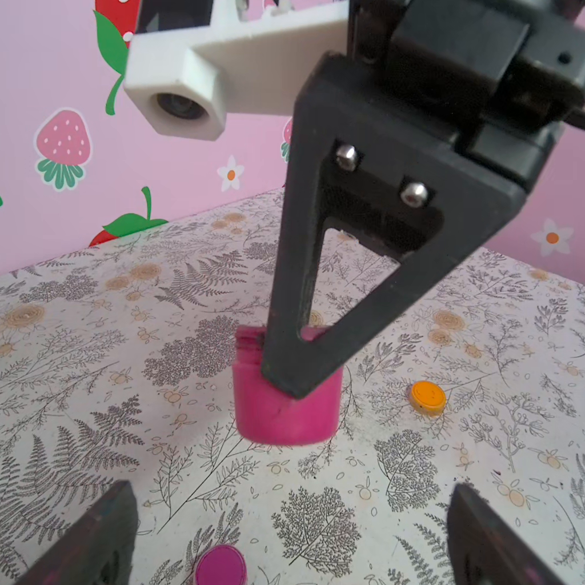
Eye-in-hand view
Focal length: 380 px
(1) how to center the jaws on the lid at (220, 570)? left or right, up or down, how much
Give it in centimetres. Leave out the unit. Use signs: + is right and down.
Solution: (-5.2, 17.1)
(2) tcp to the lid at (220, 570) along the approach axis, how far
Give it in centimetres. Leave out the unit.
Solution: 7.4
